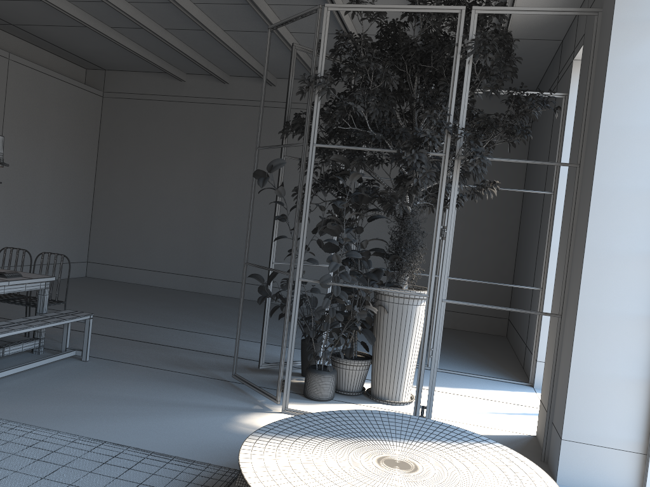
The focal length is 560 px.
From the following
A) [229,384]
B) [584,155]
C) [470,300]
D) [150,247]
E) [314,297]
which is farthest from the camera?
[150,247]

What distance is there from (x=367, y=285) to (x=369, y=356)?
0.95 meters

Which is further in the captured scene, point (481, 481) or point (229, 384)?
point (229, 384)

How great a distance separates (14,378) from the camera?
485 cm

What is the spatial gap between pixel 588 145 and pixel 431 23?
1568 mm

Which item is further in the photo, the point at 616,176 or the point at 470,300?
the point at 470,300

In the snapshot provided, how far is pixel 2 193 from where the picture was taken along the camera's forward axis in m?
9.42

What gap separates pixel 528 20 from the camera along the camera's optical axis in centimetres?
679

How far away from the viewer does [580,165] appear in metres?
4.17

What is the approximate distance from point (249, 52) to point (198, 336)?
4.84 meters

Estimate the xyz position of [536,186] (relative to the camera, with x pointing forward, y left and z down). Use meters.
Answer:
(8.28, -3.10, -0.84)

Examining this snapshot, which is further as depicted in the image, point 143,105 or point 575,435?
point 143,105

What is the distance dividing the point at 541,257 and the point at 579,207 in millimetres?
2971

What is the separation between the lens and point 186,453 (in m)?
3.73

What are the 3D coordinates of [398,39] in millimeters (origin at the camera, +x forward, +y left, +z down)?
(5748, -749, -2084)

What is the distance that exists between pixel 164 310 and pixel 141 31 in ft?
14.4

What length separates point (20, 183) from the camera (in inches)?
385

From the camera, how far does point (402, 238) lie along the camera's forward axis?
5.37 m

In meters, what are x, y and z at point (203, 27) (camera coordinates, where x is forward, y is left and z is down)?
(7.90, 1.71, -3.03)

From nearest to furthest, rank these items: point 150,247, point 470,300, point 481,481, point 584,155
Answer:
point 481,481 → point 584,155 → point 470,300 → point 150,247

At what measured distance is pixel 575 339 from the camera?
3.84 meters

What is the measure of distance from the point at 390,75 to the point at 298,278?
2.05m

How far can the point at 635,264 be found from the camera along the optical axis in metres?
3.76
